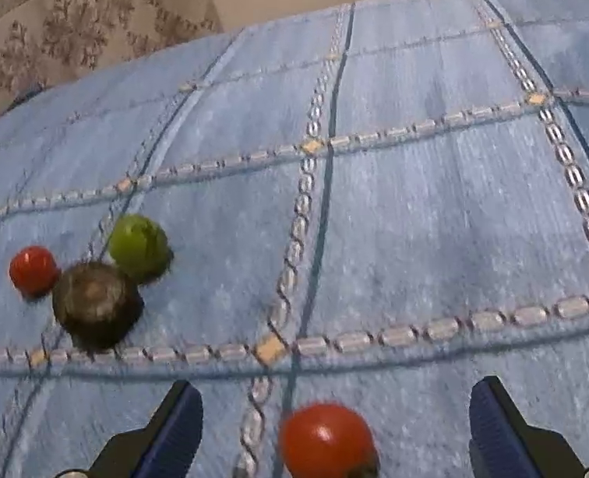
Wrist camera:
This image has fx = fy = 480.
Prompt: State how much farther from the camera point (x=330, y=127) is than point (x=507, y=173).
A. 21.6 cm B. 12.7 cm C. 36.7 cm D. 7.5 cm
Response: D. 7.5 cm

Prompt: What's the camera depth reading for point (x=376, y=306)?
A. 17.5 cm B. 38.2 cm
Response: A. 17.5 cm

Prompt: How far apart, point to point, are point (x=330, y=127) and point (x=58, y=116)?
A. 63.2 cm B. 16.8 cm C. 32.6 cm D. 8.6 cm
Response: C. 32.6 cm

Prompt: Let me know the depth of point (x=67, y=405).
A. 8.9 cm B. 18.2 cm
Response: B. 18.2 cm

